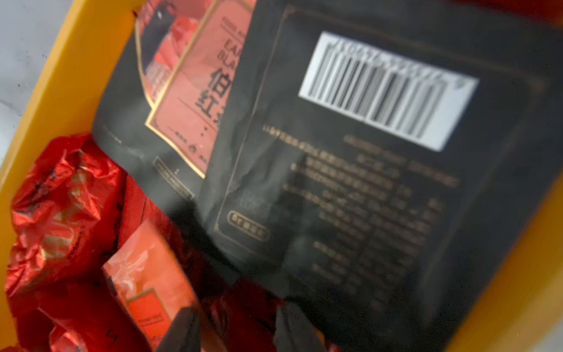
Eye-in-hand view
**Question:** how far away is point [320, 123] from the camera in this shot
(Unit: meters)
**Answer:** 0.079 m

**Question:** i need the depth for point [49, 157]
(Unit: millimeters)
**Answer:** 110 mm

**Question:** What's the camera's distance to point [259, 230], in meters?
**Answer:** 0.088 m

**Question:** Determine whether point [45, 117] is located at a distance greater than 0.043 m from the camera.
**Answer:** Yep

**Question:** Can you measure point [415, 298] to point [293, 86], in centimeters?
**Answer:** 5.9 cm

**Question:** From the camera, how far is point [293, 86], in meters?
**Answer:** 0.080 m

